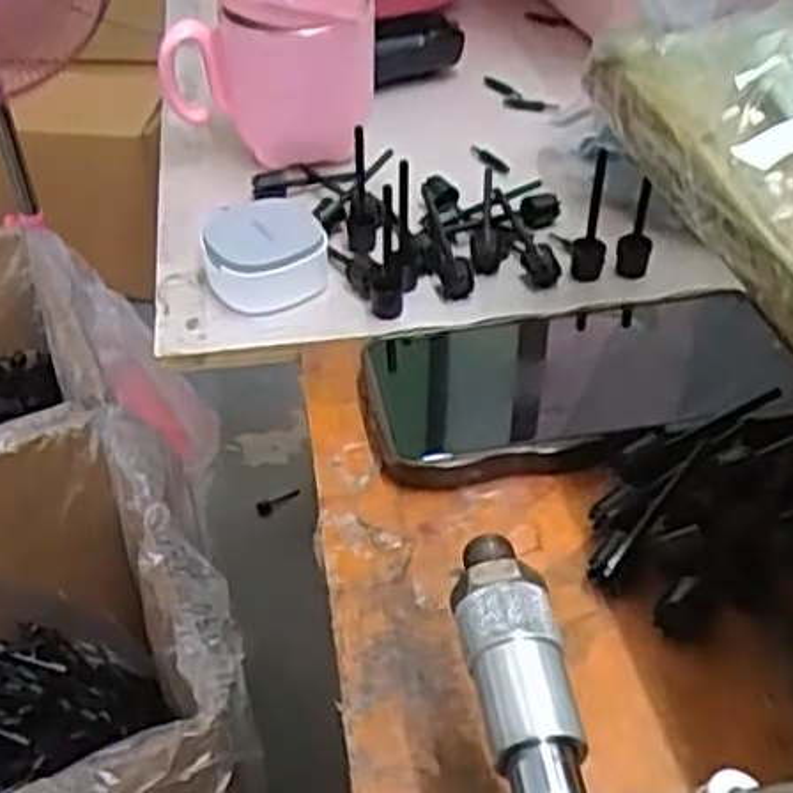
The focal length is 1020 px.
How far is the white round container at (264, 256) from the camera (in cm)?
48.0
